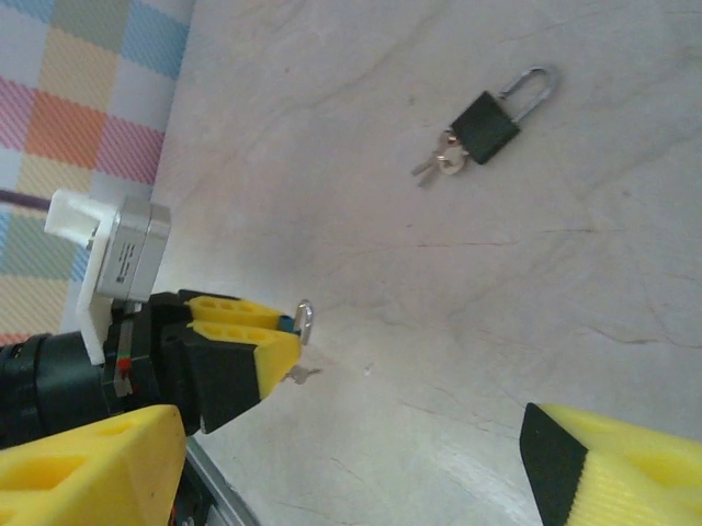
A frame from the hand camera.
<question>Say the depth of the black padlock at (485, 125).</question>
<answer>0.239 m</answer>
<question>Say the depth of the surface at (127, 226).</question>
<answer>0.188 m</answer>
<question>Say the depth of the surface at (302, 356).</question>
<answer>0.344 m</answer>
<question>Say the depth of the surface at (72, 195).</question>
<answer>0.210 m</answer>
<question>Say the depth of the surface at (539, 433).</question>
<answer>0.086 m</answer>
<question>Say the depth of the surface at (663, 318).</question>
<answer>0.178 m</answer>
